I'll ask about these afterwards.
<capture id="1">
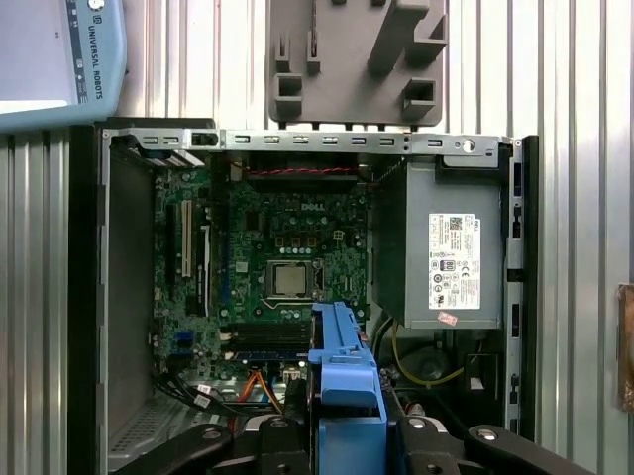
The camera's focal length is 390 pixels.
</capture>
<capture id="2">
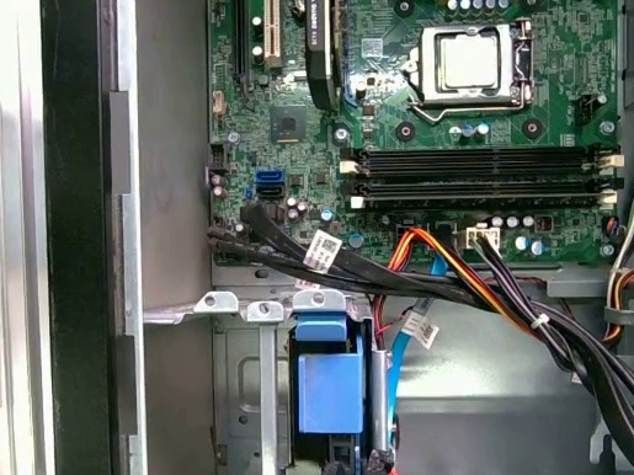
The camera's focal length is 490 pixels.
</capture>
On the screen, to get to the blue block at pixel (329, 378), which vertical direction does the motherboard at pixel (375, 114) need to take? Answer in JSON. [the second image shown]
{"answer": "down"}
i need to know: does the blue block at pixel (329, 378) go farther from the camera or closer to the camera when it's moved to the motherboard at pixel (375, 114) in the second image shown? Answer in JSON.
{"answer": "farther"}
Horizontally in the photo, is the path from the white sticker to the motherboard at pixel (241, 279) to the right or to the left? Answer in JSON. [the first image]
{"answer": "left"}
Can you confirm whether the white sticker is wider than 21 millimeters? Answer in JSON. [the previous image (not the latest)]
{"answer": true}
